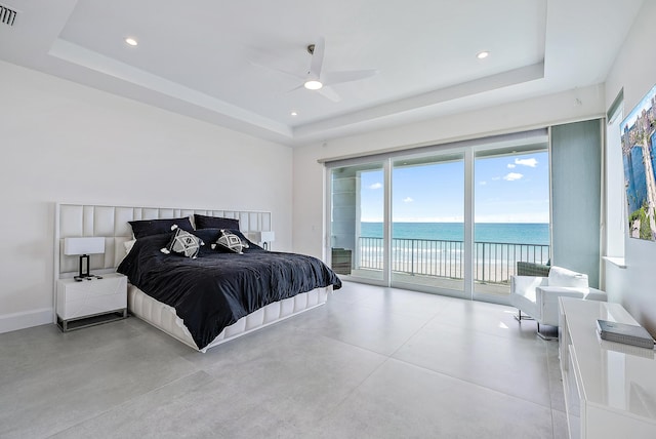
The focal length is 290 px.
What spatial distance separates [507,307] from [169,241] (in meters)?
4.62

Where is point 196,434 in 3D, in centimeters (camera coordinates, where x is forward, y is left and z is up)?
(162, 73, -119)

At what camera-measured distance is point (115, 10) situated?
2.56 metres

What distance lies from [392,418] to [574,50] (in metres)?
3.55

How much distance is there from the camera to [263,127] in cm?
522

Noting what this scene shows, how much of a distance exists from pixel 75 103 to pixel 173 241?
202cm

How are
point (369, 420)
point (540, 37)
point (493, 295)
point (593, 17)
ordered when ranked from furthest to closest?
point (493, 295)
point (540, 37)
point (593, 17)
point (369, 420)

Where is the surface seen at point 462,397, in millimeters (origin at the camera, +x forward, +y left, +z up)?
(1987, -919, -1212)

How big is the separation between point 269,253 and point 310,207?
2.22 metres

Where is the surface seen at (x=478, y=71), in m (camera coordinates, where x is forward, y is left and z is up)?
(3.53, -1.82, 1.79)

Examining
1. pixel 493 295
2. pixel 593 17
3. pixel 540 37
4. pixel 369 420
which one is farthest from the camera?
pixel 493 295

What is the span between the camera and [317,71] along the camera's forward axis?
9.08 feet

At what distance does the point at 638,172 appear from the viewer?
1905 millimetres

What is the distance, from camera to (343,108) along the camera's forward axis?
4.74m

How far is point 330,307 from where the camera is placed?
4051 millimetres

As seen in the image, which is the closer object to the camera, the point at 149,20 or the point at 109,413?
the point at 109,413

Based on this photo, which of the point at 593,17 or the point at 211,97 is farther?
the point at 211,97

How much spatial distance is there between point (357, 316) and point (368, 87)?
3.03m

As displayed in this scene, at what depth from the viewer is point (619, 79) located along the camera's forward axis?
8.98ft

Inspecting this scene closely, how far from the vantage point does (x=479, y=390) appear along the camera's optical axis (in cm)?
207

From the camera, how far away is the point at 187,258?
11.5 feet

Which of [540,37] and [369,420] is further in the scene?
[540,37]

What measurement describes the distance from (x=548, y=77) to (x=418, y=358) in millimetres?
3365
